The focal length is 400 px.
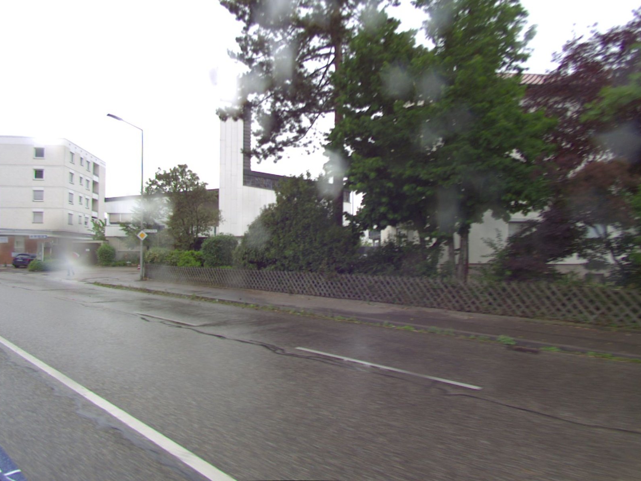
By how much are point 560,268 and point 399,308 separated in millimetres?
3931

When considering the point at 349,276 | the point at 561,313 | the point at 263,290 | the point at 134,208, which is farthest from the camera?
the point at 134,208

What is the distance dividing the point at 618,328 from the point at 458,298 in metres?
3.18

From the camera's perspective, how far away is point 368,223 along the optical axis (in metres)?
14.4

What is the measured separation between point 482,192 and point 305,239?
5671 millimetres

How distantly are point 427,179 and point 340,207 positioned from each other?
14.3ft

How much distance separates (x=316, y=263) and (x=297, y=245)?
3.45 feet

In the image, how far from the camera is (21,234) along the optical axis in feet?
138

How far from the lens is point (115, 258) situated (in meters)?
42.4

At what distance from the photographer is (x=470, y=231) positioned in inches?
448

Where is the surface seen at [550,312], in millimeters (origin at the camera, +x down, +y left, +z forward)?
(1525, -5033, 9115)

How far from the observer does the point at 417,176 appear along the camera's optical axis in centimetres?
1132

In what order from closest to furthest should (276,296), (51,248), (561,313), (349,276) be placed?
(561,313) → (349,276) → (276,296) → (51,248)

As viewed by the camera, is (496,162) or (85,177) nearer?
(496,162)

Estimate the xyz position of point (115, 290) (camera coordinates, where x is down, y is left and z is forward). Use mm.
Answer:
(2179, 9175, 17376)

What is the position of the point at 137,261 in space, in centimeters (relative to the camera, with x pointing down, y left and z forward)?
(210, 1867, 3969)

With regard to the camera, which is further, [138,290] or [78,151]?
[78,151]

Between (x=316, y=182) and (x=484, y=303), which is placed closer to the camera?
(x=484, y=303)

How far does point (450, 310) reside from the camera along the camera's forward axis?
10470 millimetres

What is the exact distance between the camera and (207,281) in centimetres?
1823

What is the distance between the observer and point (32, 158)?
50.5m

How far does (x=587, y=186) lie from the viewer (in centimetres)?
881

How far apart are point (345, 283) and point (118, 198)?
38.2m
